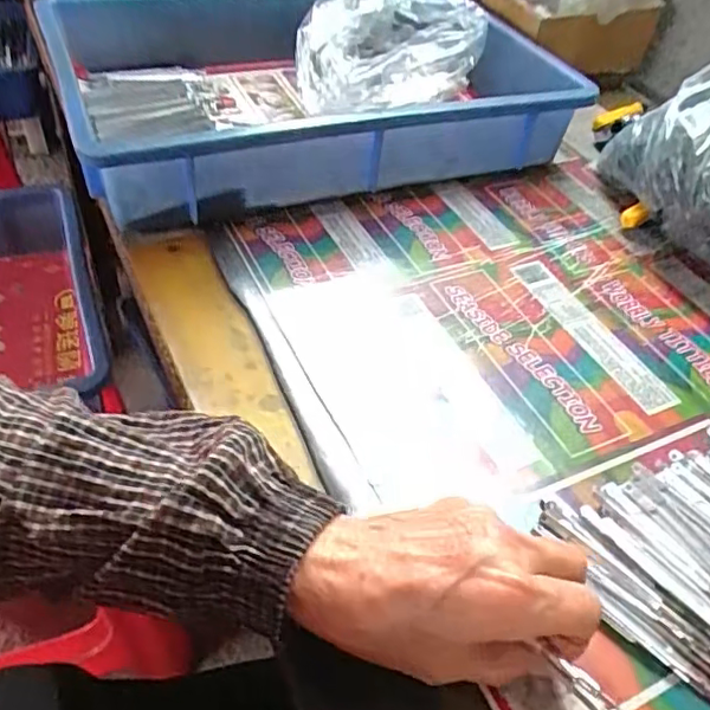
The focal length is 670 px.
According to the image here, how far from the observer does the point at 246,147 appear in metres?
0.47

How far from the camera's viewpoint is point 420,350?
0.44 meters

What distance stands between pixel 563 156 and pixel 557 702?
0.48m

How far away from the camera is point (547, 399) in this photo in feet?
1.39

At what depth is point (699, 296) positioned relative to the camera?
508 mm

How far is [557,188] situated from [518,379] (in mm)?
241

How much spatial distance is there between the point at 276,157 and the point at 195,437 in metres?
0.26

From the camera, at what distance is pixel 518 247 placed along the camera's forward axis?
1.745ft

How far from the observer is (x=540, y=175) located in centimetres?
59.9

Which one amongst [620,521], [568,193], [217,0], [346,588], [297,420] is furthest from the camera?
[217,0]

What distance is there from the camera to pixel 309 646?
0.30 m

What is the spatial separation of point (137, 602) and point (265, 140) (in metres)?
0.33

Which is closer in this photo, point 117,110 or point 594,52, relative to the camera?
point 117,110

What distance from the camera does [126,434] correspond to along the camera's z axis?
307mm

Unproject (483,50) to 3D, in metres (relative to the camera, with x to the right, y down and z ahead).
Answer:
(0.125, -0.297, 0.638)

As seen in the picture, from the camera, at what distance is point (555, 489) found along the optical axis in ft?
1.23

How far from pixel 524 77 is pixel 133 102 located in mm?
364

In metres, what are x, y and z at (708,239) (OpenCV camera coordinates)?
(0.264, -0.086, 0.492)

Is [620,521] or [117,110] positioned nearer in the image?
[620,521]

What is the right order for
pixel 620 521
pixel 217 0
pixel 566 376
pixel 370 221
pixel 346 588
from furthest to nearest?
pixel 217 0 > pixel 370 221 > pixel 566 376 > pixel 620 521 > pixel 346 588

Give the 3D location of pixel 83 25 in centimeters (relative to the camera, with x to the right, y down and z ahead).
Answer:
(-29.7, -36.0, 71.9)

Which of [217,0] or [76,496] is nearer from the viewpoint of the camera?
[76,496]

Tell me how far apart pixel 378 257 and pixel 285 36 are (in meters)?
0.28
